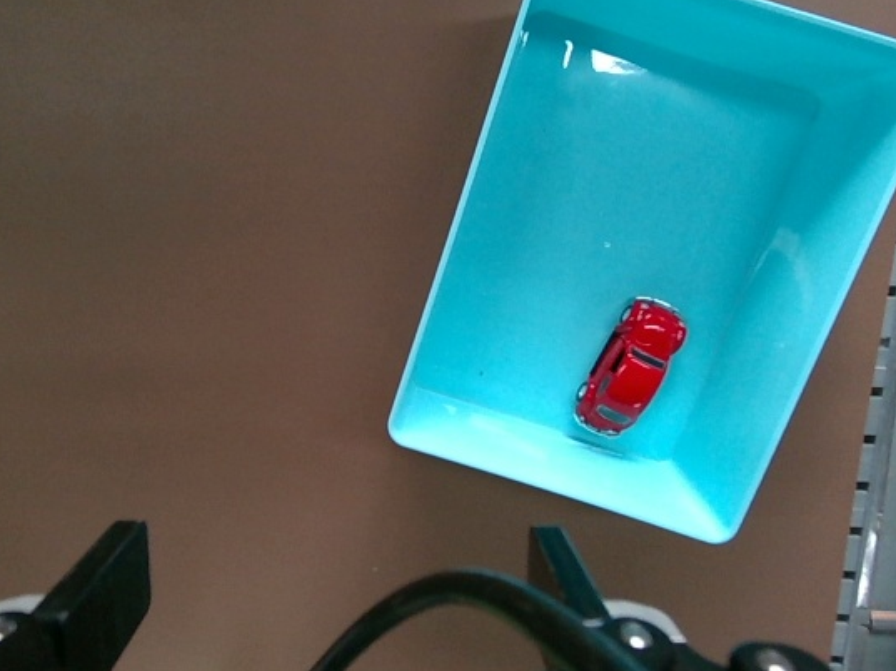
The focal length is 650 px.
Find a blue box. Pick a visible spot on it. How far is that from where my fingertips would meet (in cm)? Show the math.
Where the fingertips would meet: pixel (343, 538), depth: about 16.4 cm
Blue box: pixel (471, 241), depth: about 49.4 cm
Forward = object depth - fingertip depth = 49.4 - 16.4 = 33.0 cm
Right of the fingertips: about 7.6 cm
Down from the fingertips: about -10.7 cm
Straight-line distance = sqrt(forward^2 + right^2 + down^2) = sqrt(33.0^2 + 7.6^2 + (-10.7)^2) = 35.5 cm
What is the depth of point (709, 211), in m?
0.48
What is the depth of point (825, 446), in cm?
50.9
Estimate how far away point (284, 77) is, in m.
0.47
